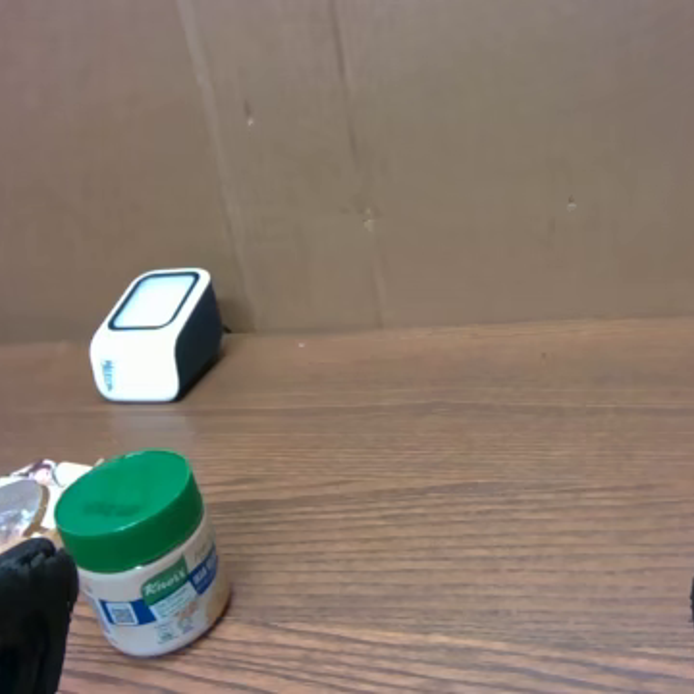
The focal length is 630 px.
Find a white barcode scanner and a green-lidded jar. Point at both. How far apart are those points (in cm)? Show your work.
White barcode scanner: at (155, 347), depth ≈ 55.5 cm
Green-lidded jar: at (128, 511), depth ≈ 29.0 cm
Difference across the image ≈ 11.6 cm
Depth difference = 55.5 − 29.0 = 26.5 cm
Total distance = √(difference across the image² + depth difference²) = √(11.6² + 26.5²) = 28.9 cm
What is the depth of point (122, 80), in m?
0.61
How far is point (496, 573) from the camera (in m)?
0.34
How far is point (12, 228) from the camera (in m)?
0.72
